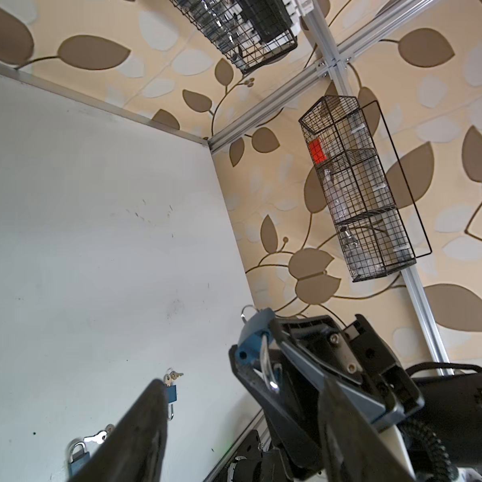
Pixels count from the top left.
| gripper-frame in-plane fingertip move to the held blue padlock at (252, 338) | 0.005 metres to the right, 0.022 metres down. |
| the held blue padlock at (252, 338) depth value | 0.146 metres. |
